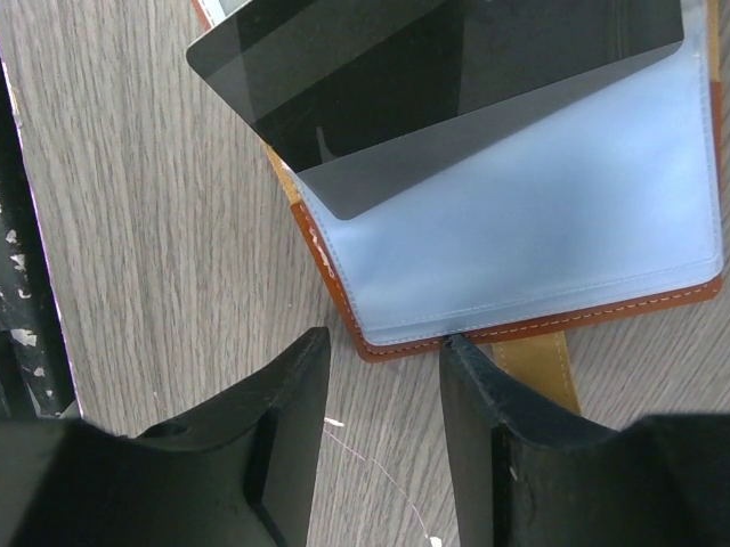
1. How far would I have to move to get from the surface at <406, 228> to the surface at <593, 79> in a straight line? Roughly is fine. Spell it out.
two inches
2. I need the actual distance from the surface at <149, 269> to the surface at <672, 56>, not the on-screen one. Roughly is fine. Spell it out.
six inches
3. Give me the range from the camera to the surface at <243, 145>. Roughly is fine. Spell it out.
five inches
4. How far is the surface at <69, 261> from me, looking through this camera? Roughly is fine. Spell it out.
six inches
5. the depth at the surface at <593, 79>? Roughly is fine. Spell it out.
four inches
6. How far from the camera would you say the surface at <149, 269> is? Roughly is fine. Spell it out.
six inches
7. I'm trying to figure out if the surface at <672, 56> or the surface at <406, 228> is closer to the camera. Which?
the surface at <672, 56>
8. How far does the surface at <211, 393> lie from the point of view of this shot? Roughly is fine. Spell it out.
seven inches
